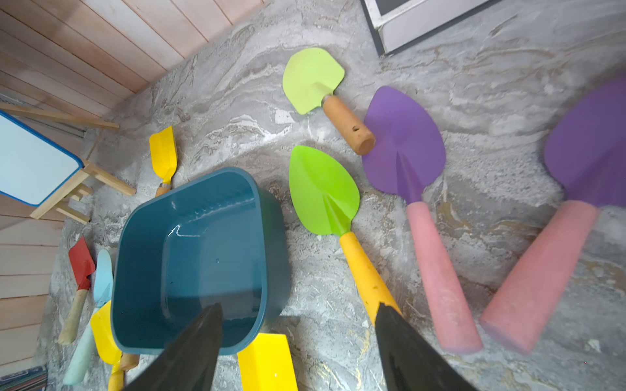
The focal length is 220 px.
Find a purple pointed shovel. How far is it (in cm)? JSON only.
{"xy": [405, 162], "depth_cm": 21.2}
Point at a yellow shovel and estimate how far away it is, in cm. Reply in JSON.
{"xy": [161, 140], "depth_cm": 40.7}
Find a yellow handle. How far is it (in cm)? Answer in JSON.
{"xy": [375, 294], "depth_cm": 18.0}
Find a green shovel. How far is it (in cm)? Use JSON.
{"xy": [322, 186], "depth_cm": 24.8}
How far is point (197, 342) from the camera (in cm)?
7.5
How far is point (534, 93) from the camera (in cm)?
18.3
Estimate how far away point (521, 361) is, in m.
0.155
